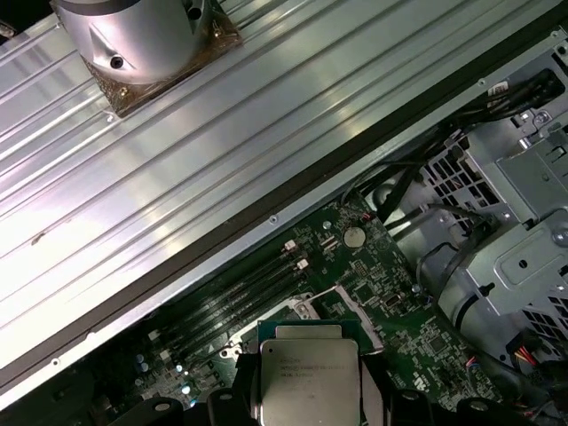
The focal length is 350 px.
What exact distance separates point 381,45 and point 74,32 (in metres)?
0.31

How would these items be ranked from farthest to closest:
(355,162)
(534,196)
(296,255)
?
(296,255), (534,196), (355,162)

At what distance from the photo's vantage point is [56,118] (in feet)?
1.27

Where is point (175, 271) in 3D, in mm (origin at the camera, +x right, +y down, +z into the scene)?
(-57, 28, 185)

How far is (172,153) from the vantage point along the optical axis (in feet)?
1.23

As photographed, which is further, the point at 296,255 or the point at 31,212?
the point at 31,212

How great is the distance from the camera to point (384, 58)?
380mm

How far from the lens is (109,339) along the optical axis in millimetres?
186

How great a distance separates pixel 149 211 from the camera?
36.9cm

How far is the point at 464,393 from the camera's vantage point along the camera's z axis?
31.2cm

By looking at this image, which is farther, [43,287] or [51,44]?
[51,44]

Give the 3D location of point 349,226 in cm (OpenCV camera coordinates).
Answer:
(6.1, 0.8, 33.0)

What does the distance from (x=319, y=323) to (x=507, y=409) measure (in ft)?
0.24

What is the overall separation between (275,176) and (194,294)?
0.14 meters

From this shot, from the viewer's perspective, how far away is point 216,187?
0.37 m

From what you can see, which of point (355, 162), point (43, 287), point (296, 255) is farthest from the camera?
point (43, 287)

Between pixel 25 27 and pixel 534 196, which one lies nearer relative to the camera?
pixel 534 196

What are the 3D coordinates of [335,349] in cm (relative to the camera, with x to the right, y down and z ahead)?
(2.1, 5.4, 14.4)

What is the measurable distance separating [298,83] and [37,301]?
1.181 ft

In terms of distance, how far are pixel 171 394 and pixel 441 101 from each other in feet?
1.06

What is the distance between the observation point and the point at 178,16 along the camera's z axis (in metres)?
0.33

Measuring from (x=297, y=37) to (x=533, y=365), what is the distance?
0.38 metres

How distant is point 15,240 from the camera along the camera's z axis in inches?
14.60
